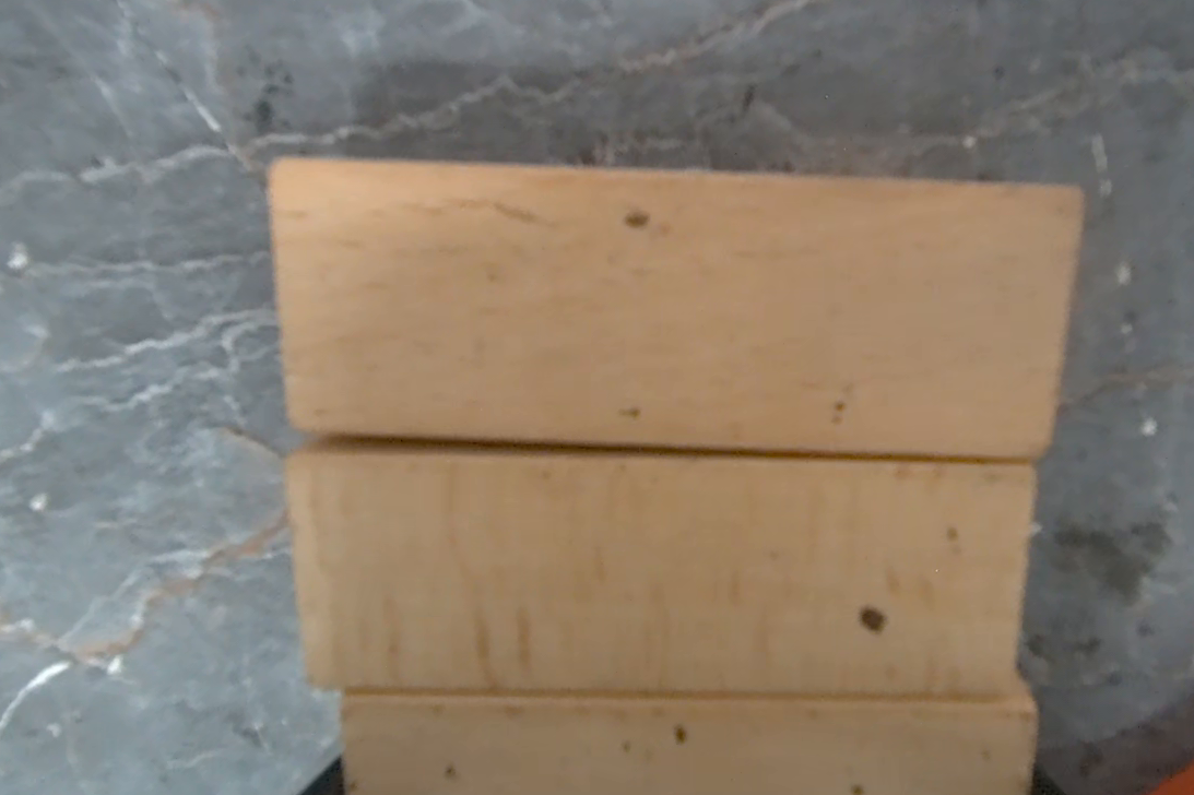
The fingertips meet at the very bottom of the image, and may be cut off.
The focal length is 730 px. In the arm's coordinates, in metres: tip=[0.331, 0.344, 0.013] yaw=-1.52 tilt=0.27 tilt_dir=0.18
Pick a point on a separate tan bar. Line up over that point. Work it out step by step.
Separate tan bar: at (574, 306)
Where the gripper would land: (678, 784)
Error right in the picture ≈ -0.009 m
Error up in the picture ≈ 0.060 m
Picture right, in the arm's axes = (cos(yaw), sin(yaw)) = (cos(-1.52), sin(-1.52)) = (0.051, -0.999)
Picture up, in the arm's axes = (-sin(yaw), cos(yaw)) = (0.999, 0.051)
Move = error right × picture right + error up × picture up = -0.009 × (0.051, -0.999) + 0.060 × (0.999, 0.051) = (0.059, 0.012) m
New position = tip + move = (0.331, 0.344) + (0.059, 0.012) = (0.390, 0.356) m
Length of the move = √(0.059² + 0.012²) = 0.060 m
Lined up already (within 0.02 m)? 0.060 ≥ 0.02, so no
